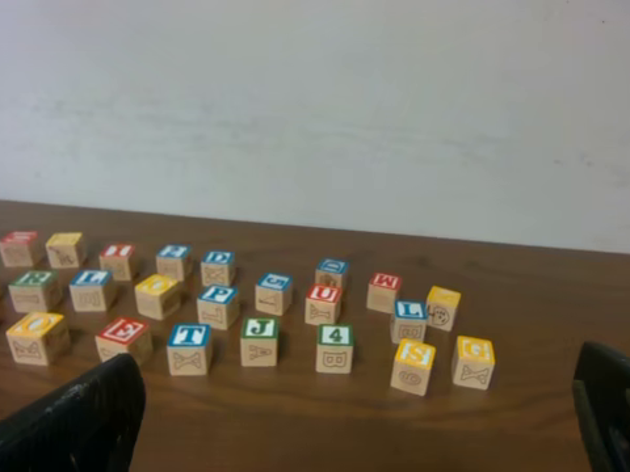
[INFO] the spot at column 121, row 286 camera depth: 47.7cm
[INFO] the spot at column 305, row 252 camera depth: 57.3cm
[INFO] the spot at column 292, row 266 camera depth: 53.3cm
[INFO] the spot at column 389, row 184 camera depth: 60.7cm
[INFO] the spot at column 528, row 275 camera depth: 53.9cm
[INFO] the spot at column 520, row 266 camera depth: 56.1cm
